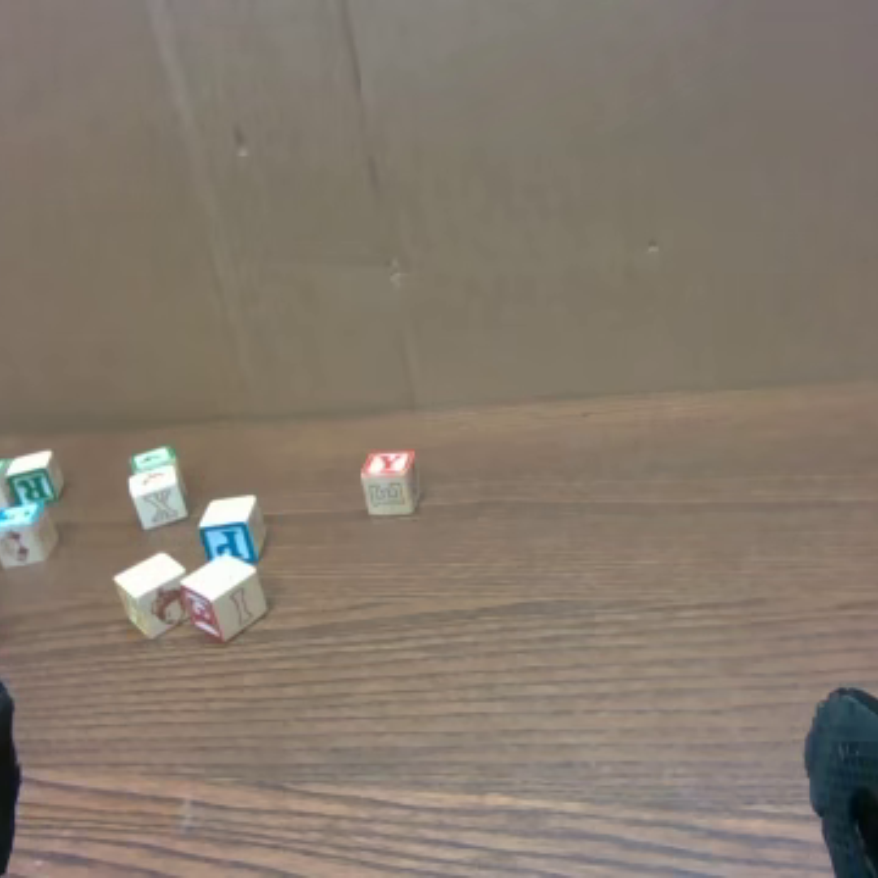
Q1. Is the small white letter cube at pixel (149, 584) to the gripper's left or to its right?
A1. left

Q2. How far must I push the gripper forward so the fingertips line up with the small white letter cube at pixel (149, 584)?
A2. 11.0 in

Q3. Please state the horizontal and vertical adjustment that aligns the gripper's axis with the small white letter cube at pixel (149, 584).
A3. 6.1 in to the left, then 7.0 in down

